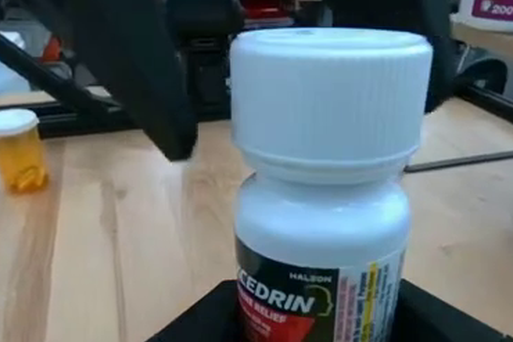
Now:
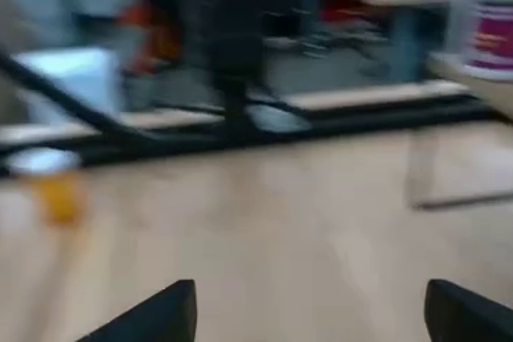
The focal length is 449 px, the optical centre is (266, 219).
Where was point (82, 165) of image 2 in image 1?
[39, 133]
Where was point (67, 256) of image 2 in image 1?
[40, 227]
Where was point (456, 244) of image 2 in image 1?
[447, 201]
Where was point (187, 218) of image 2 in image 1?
[170, 185]
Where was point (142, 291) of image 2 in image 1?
[140, 258]
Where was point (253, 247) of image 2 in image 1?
hidden
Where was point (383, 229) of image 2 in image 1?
hidden
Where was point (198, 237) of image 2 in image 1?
[189, 203]
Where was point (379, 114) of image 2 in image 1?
hidden
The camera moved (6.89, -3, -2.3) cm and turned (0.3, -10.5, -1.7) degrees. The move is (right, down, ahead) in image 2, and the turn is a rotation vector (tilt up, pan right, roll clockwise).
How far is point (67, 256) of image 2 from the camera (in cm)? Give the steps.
In image 1: (40, 227)
Lens distortion: small
Corrected for the turn = (40, 227) rotated by (-0.3, 10.5, 1.7) degrees = (135, 224)
Disparity in x = 135 − 67 = 68 px
Pixels from centre = 135 − 266 = -131 px
Depth = (focal length × move right − pixels from centre × move ahead) ÷ disparity = (449 × 6.89 − (-131) × (-2.3)) ÷ 68 = (3093.61 − 301.3) ÷ 68 = 2792.31 ÷ 68 = 41.1 cm
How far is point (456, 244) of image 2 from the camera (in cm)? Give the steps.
In image 1: (447, 201)
Lens distortion: small
Corrected for the turn = (447, 201) rotated by (-0.3, 10.5, 1.7) degrees = (552, 209)
Disparity in x = 552 − 456 = 96 px
Pixels from centre = 552 − 266 = 286 px
Depth = (focal length × move right − pixels from centre × move ahead) ÷ disparity = (449 × 6.89 − 286 × (-2.3)) ÷ 96 = (3093.61 − (-657.8)) ÷ 96 = 3751.41 ÷ 96 = 39.1 cm
